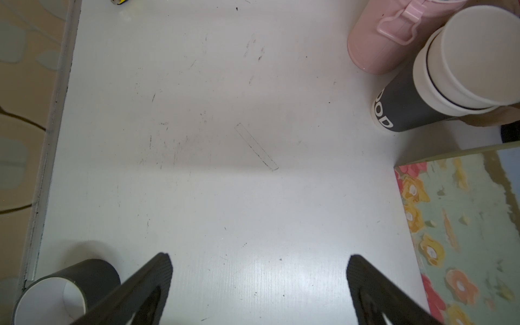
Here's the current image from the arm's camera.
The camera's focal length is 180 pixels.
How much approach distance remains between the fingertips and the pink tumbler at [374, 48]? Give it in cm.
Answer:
About 23.1 centimeters along the axis.
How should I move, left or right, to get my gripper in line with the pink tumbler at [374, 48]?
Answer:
Hmm, right.
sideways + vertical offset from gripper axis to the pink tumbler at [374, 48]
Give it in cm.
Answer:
The gripper should go 16.1 centimeters right and 10.7 centimeters up.
